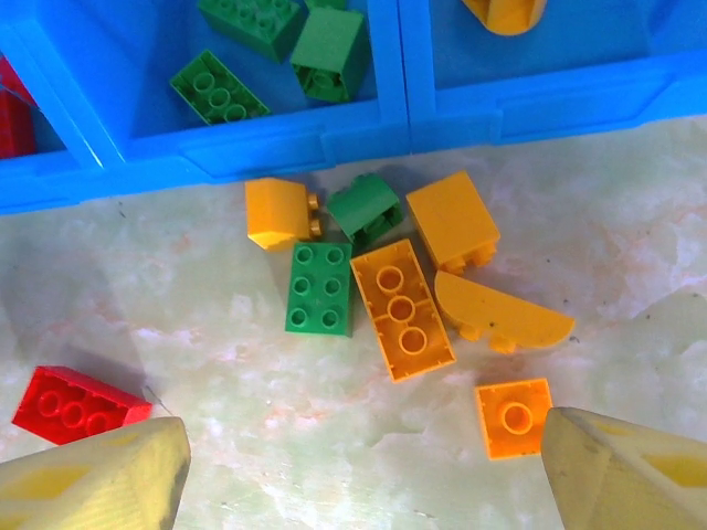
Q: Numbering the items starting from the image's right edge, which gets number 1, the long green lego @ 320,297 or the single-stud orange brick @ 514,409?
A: The single-stud orange brick.
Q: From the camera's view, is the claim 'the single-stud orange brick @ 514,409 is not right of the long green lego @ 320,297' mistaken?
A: Yes.
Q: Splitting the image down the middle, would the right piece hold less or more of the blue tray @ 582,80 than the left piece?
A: More.
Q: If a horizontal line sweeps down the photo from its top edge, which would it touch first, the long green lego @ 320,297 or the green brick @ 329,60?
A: The green brick.
